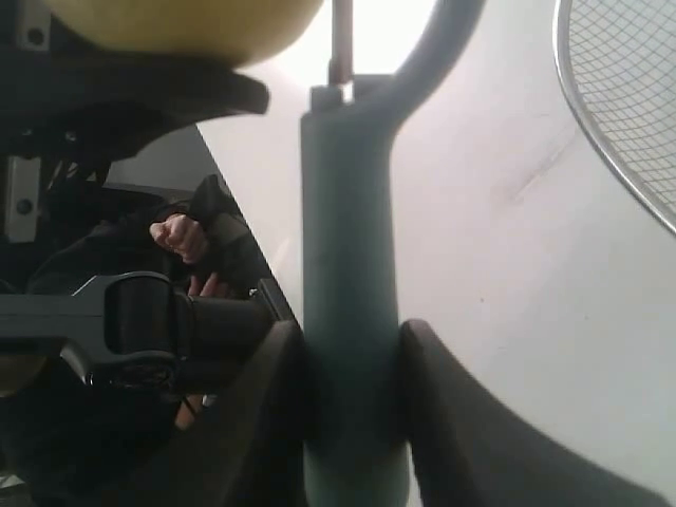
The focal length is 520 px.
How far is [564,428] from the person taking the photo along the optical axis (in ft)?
0.905

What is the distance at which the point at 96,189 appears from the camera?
139.0 cm

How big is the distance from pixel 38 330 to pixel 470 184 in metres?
0.345

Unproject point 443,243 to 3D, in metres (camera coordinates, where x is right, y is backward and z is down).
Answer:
(0.076, -0.369, 0.008)

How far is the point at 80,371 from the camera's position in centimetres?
42.3

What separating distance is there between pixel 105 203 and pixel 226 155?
2.575ft

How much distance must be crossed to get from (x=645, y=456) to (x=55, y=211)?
1388mm

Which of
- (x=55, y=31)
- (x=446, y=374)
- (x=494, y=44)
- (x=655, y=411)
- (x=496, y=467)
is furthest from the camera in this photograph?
(x=494, y=44)

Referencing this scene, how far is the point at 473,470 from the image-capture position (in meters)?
0.063

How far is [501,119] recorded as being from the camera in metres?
0.348

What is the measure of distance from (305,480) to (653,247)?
0.225 m

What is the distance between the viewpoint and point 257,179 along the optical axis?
63.6cm

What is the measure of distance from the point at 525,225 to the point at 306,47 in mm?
375

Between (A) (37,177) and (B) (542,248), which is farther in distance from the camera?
(B) (542,248)

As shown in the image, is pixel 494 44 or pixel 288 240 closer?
pixel 494 44

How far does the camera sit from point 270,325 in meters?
0.108

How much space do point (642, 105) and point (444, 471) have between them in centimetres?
26.5

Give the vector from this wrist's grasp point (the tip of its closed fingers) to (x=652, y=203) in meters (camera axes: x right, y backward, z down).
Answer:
(0.121, -0.085, -0.045)

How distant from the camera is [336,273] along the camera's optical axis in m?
0.101

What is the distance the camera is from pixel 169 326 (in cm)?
45.5

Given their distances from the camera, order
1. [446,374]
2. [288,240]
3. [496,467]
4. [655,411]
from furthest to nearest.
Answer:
[288,240] → [655,411] → [446,374] → [496,467]

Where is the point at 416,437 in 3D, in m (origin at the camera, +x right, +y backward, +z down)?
(0.014, -0.094, 0.037)

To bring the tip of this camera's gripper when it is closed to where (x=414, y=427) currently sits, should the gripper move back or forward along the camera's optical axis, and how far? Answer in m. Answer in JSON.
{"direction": "back", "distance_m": 0.025}

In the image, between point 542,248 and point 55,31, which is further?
point 542,248

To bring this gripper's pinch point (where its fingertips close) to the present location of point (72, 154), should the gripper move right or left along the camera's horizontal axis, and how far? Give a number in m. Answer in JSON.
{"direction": "left", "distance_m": 0.072}

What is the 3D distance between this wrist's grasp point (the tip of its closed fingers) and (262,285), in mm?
431

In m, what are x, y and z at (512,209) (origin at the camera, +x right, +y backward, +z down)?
(0.111, -0.328, -0.014)
